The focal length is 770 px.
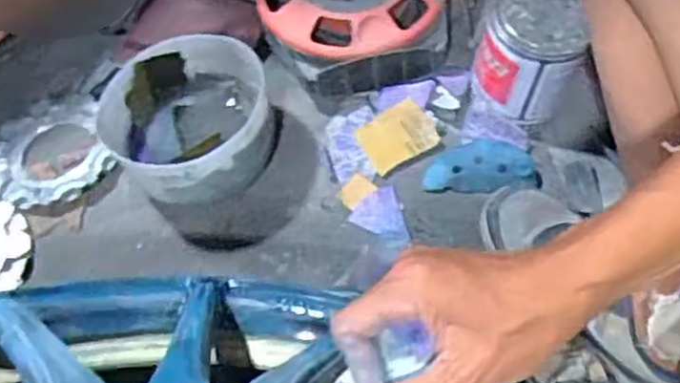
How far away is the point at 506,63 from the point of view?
0.720 metres

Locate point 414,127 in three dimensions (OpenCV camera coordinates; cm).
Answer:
(8.0, -6.8, 79.6)

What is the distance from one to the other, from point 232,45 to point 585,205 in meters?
0.384

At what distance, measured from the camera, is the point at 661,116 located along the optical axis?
0.500 metres

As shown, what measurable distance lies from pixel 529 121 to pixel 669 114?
282 millimetres

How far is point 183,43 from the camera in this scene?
771 mm

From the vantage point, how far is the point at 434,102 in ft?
2.581

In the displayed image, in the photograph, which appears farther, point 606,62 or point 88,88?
point 88,88

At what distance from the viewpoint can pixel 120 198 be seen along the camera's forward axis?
0.808 meters

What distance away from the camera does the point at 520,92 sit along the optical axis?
743 millimetres

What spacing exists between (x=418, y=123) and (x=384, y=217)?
0.356ft

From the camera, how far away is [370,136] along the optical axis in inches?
31.49

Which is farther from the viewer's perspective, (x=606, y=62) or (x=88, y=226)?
(x=88, y=226)

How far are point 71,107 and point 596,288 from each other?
63.5 centimetres

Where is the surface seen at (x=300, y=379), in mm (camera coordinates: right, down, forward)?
(-21, 111, 476)

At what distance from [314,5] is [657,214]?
484 millimetres

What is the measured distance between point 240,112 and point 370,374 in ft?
1.407

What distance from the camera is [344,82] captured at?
78.7cm

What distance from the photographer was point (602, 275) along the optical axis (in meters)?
0.371

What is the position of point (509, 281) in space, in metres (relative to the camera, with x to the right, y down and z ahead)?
(0.086, 0.044, 0.383)
